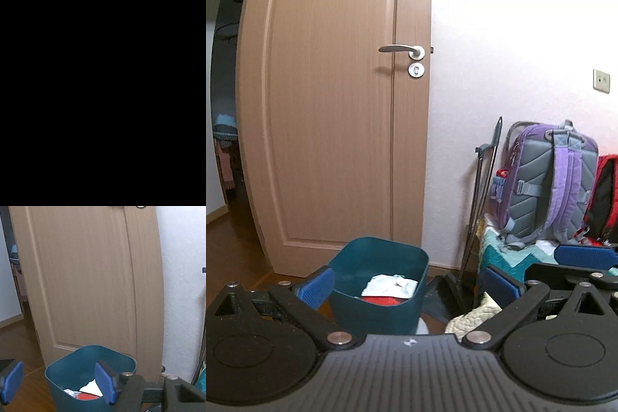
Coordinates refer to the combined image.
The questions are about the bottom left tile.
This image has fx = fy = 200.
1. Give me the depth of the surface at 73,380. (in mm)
About 690 mm
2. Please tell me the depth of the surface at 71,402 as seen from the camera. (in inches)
About 18.9 in
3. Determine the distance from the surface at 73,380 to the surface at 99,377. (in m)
About 0.617 m
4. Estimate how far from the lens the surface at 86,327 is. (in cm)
About 108.9 cm
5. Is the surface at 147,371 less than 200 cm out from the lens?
Yes
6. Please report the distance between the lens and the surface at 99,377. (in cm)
About 11.8 cm
